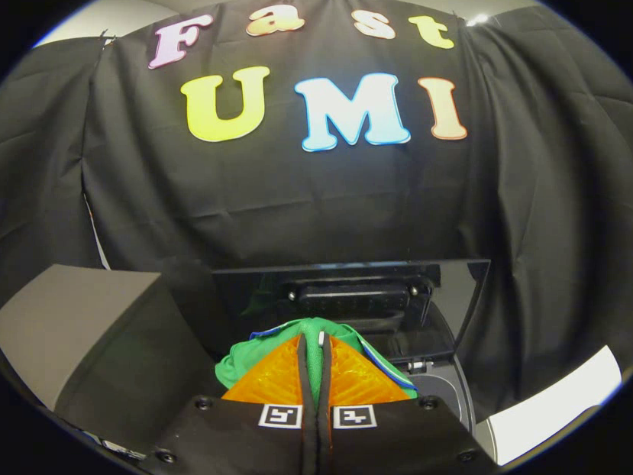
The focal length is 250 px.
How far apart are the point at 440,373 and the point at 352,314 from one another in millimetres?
207

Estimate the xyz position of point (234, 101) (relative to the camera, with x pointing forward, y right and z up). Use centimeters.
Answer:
(71.6, -28.9, 54.5)

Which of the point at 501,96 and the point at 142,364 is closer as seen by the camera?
the point at 142,364

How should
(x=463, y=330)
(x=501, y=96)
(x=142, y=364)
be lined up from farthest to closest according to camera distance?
1. (x=501, y=96)
2. (x=463, y=330)
3. (x=142, y=364)

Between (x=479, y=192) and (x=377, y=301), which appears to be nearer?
(x=377, y=301)

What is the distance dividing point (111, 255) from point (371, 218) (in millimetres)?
1066

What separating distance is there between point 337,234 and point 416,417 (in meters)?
0.784

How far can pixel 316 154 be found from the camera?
76.0 cm

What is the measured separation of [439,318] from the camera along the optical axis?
1.006 ft

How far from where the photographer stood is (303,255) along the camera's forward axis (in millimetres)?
861

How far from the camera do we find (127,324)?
0.670 feet

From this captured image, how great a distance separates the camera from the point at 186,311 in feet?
3.018

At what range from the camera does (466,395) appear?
0.246 metres

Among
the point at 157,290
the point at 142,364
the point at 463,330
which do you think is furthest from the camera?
the point at 463,330

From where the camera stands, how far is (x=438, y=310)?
0.301 m

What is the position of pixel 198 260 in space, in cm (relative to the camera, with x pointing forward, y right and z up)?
(88.0, -45.3, -9.8)

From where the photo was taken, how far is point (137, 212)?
0.780 meters

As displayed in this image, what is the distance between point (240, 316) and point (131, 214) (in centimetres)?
79.7

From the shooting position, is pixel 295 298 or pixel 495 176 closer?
pixel 295 298

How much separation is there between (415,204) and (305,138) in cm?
44.3

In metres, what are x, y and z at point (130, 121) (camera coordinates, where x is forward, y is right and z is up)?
(0.654, -0.714, 0.514)

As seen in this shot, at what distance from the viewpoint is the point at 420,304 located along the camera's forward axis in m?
0.296

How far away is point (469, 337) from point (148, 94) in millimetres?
1757
